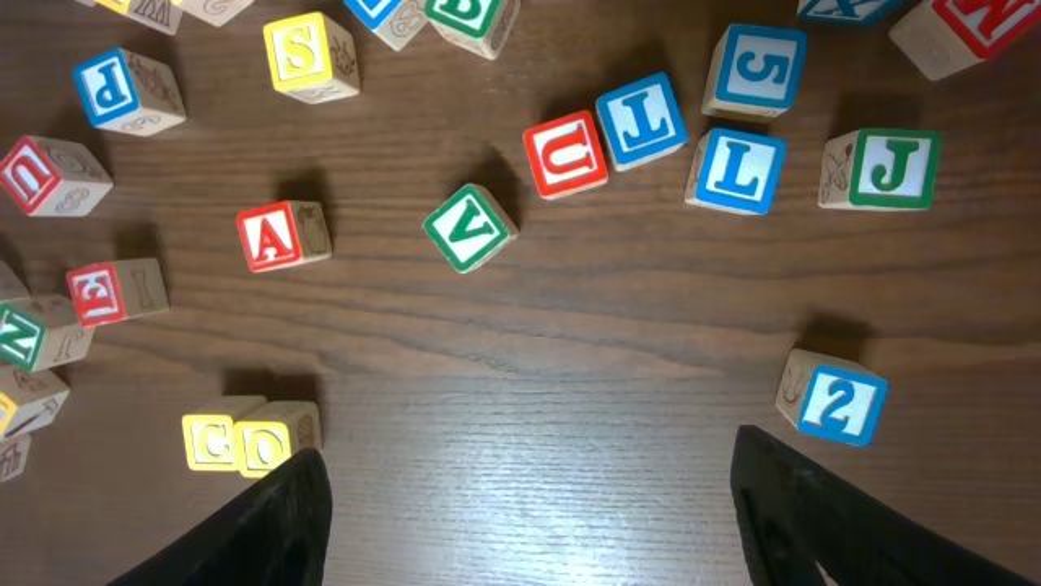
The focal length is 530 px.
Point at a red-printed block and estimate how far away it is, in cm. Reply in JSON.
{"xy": [561, 140], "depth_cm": 22.2}
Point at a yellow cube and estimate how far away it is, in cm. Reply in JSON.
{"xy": [313, 57], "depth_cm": 23.5}
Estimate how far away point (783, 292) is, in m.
0.244
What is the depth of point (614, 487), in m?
0.269
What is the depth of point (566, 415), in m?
0.268
